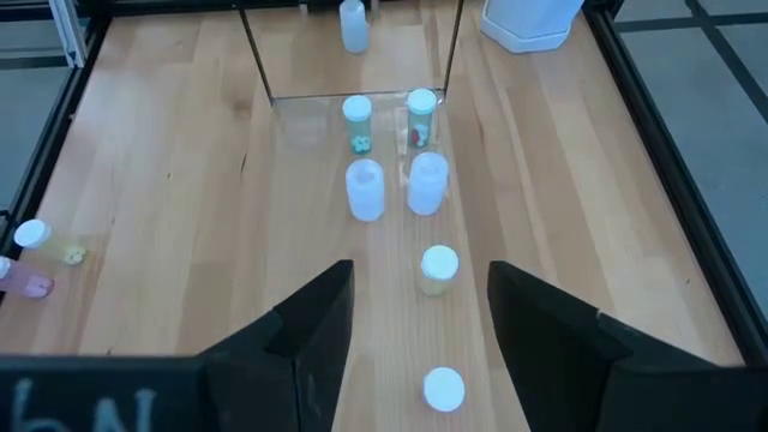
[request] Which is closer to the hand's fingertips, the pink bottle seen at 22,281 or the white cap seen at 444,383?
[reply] white cap
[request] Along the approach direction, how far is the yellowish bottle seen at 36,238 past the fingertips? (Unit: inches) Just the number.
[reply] 9
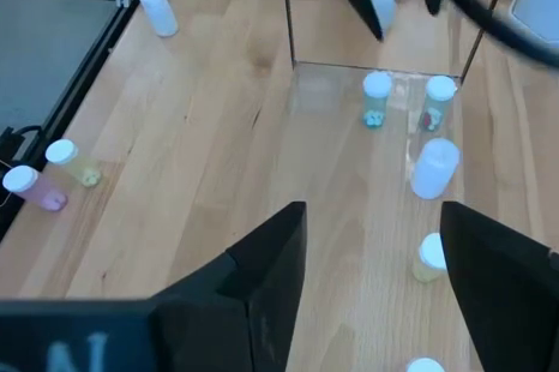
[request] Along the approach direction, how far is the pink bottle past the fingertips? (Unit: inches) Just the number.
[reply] 10
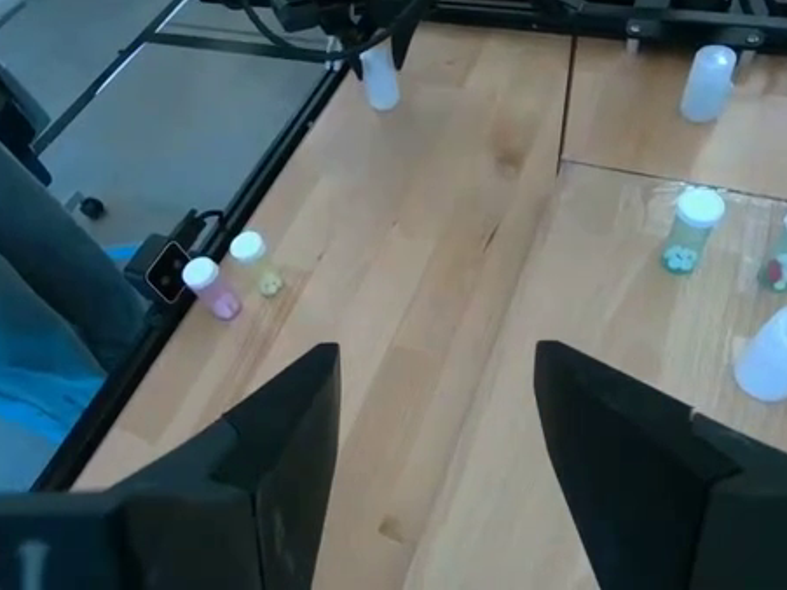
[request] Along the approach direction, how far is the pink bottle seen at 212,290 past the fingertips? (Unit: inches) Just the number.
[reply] 13
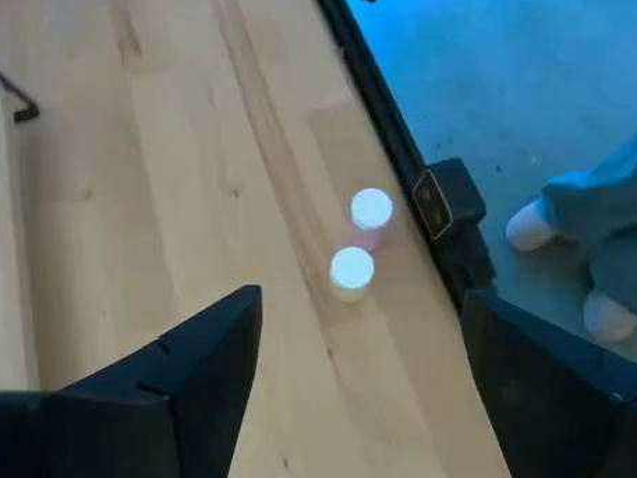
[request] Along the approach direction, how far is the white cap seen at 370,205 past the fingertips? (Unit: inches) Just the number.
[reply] 7
